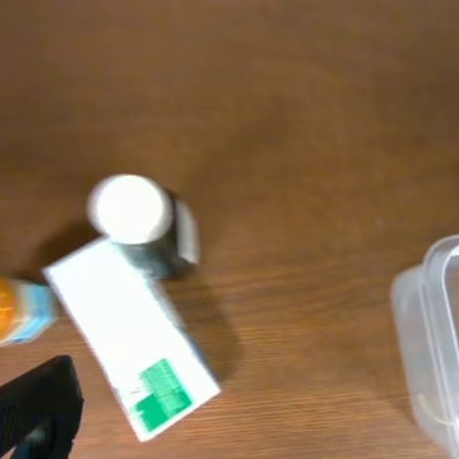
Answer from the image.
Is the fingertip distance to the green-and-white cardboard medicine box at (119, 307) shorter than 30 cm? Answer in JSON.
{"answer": true}
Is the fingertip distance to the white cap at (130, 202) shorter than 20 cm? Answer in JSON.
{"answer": true}
